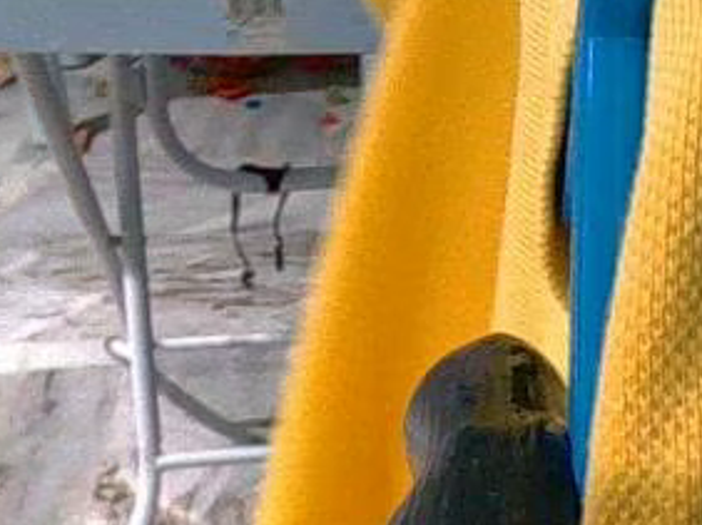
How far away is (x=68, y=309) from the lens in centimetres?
149.8

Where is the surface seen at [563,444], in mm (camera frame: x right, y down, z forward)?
(15, 13, 68)

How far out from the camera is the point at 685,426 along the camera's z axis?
0.06m

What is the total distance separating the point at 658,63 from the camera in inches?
2.44

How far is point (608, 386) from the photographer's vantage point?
5.8 cm

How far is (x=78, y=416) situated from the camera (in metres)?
1.31

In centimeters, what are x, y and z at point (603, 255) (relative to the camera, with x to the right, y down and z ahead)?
(1.6, 0.0, 6.3)

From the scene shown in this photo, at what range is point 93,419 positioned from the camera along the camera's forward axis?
4.279 feet

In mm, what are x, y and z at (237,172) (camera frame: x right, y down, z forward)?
(-108, -86, 1038)

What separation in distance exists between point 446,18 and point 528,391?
7.0 centimetres

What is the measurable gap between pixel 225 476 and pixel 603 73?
1185 millimetres

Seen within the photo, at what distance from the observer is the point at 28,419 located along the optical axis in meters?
1.31

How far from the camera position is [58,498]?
3.917ft

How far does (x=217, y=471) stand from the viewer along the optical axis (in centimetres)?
121.2
